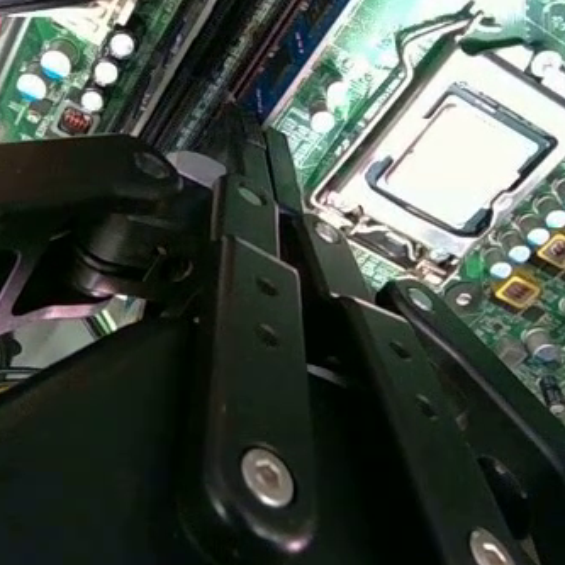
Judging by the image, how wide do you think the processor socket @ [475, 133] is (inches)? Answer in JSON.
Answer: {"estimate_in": 2}
